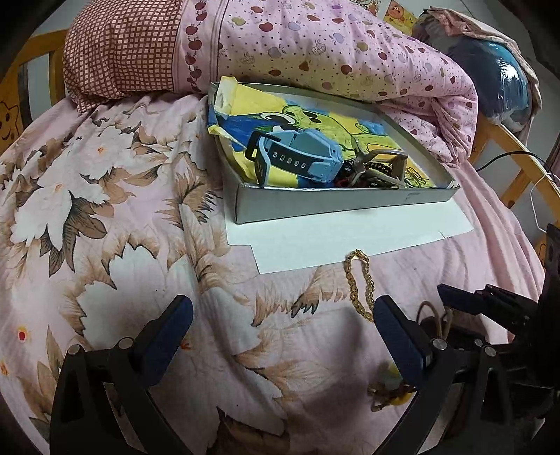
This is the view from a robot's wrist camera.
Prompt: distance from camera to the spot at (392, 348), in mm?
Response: 80 mm.

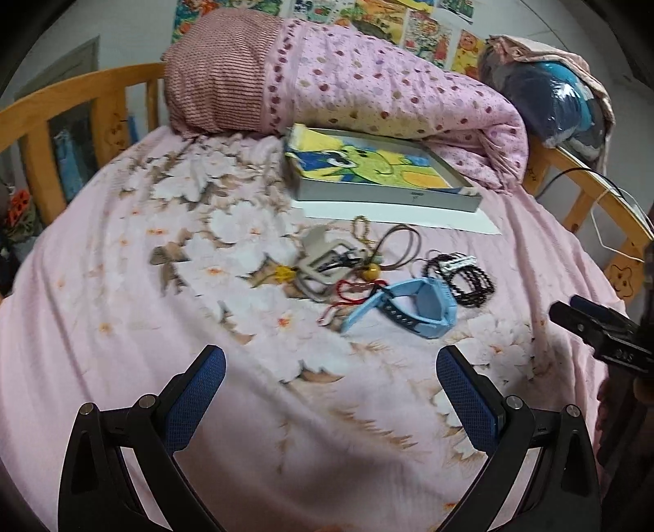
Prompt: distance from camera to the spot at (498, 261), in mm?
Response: 321 mm.

